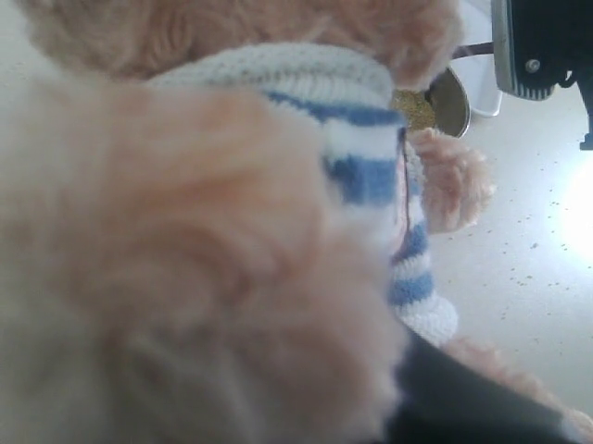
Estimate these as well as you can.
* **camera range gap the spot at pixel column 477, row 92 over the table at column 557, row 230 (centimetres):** 8.2
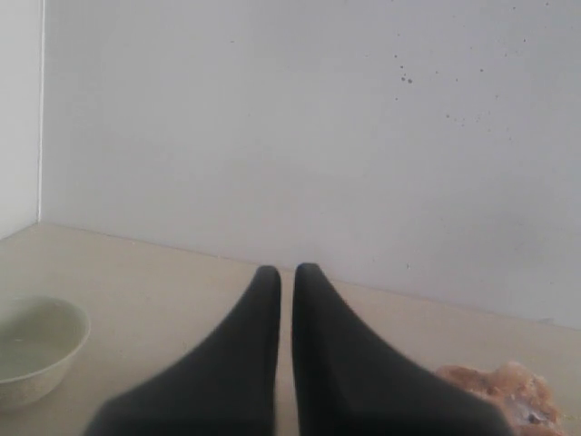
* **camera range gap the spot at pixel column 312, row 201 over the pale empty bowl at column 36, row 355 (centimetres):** 25.4
